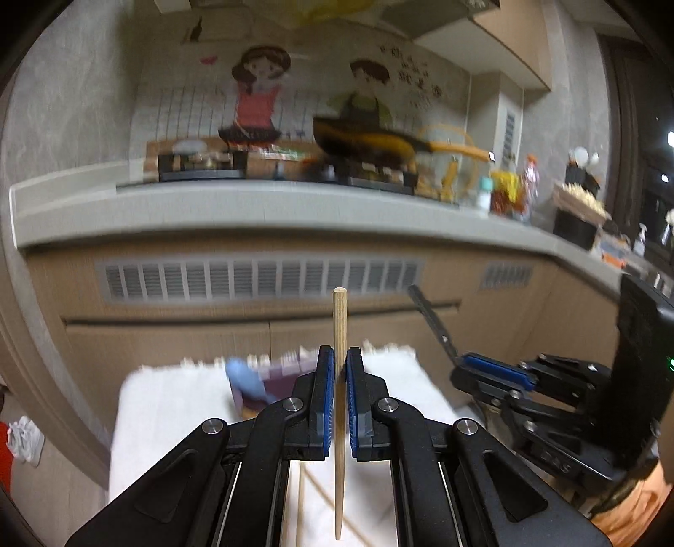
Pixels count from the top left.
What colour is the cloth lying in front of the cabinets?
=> The cloth is white.
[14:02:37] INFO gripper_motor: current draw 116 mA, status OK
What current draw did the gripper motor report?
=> 116 mA
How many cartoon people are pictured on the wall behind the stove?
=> Two
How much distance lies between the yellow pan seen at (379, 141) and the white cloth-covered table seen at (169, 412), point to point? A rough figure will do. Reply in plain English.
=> About 677 mm, straight-line.
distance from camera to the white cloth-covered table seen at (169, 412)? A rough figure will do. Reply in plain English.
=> Maybe 316 mm.
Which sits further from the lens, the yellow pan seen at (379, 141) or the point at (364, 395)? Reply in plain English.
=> The yellow pan seen at (379, 141) is further away.
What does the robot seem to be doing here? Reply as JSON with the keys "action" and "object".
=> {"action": "gripping and holding upright", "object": "thin wooden stick"}
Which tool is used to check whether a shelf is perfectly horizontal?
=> A spirit level
